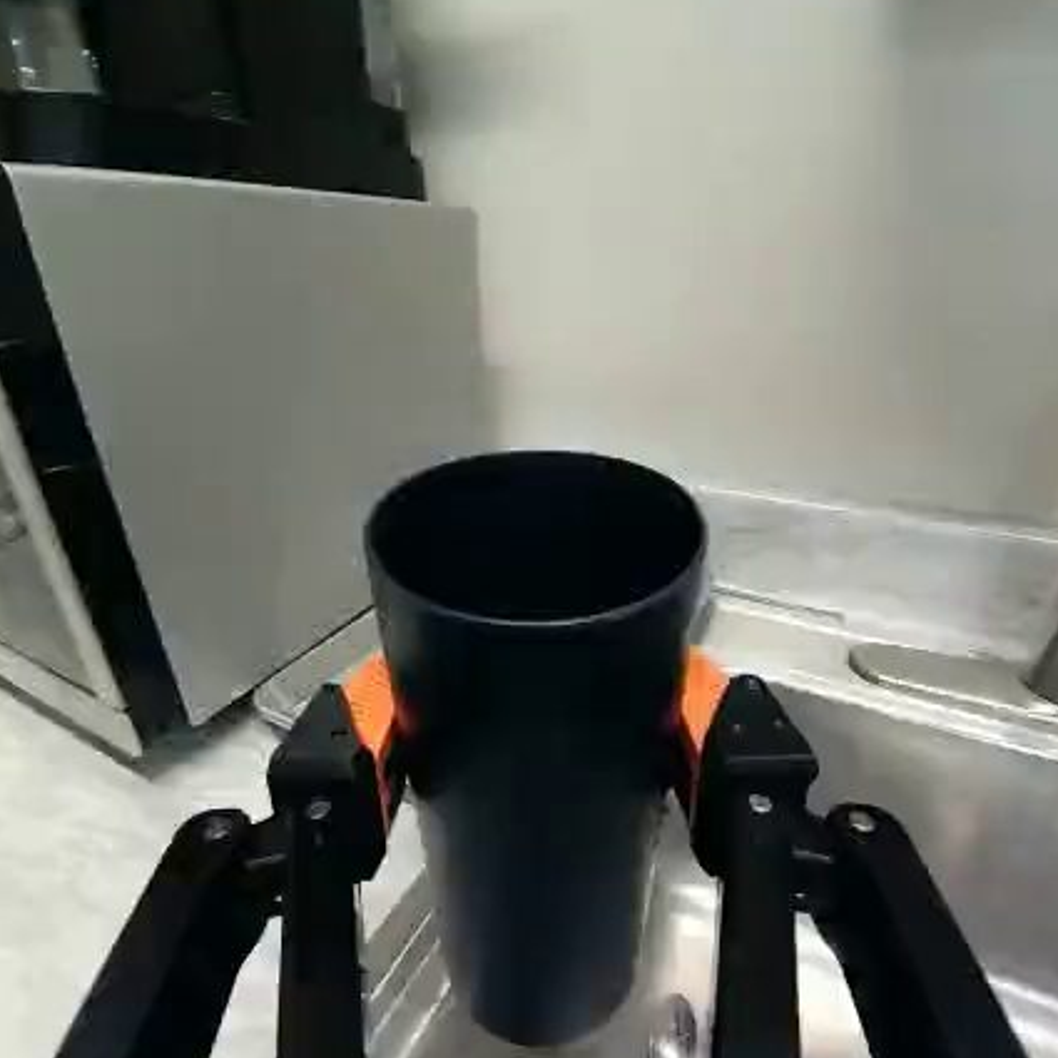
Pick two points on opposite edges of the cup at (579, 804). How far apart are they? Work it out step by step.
Actual size ≈ 16.6 cm
Edges: (521, 454), (613, 1009)
Size in pixels = √((613 − 521)² + (1009 − 454)²) = 563 px
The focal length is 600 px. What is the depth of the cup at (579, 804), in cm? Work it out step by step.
Distance = focal length × actual size ÷ size in pixels = 600 × 16.6 ÷ 563 = 17.7 cm
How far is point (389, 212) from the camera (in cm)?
41.4
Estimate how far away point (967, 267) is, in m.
0.41
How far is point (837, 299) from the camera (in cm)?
46.0
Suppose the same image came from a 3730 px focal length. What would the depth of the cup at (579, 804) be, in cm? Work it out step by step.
Distance = focal length × actual size ÷ size in pixels = 3730 × 16.6 ÷ 563 = 110.0 cm
